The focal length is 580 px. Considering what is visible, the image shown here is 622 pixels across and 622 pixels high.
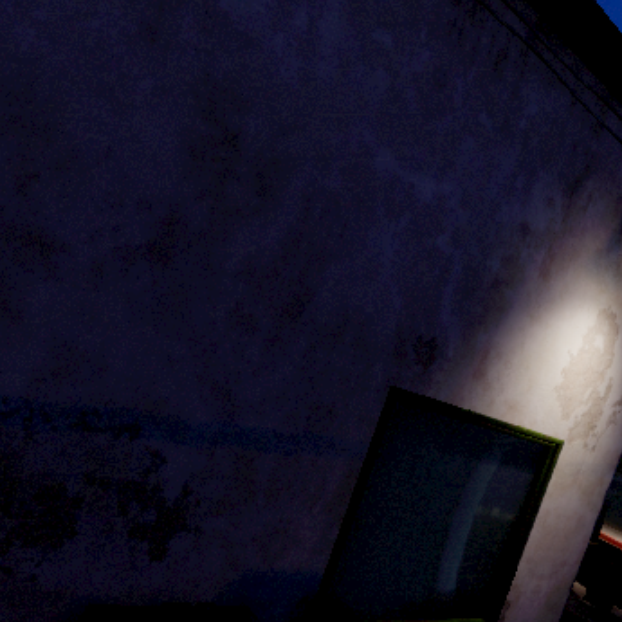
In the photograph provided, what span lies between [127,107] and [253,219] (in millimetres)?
639

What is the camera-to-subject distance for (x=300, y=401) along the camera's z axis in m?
2.98

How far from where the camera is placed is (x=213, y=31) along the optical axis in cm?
258

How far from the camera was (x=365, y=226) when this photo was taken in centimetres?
303

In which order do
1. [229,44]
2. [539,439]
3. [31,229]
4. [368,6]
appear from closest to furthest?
[31,229]
[229,44]
[368,6]
[539,439]

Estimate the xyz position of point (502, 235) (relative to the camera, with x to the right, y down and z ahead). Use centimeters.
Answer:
(118, -45, 348)

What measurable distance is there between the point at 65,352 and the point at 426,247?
1.86m

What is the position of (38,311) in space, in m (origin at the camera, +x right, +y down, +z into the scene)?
(-1.03, 0.02, 2.41)

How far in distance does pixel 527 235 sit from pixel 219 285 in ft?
6.57

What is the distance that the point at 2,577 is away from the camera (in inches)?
96.6

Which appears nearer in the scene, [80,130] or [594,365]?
[80,130]

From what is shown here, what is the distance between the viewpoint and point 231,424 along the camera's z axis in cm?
283

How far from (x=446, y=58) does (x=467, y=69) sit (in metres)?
0.16

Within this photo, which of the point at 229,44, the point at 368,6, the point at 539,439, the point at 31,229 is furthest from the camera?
the point at 539,439

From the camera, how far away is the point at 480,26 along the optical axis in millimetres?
3193

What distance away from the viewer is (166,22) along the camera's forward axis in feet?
8.21

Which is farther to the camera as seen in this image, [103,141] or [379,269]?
[379,269]

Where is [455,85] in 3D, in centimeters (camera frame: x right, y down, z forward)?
(79, -118, 317)

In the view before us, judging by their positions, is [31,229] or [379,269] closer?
[31,229]

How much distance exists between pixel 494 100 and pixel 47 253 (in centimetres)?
242

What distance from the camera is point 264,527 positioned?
298cm

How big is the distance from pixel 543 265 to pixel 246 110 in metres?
2.13

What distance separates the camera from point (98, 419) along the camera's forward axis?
8.37ft
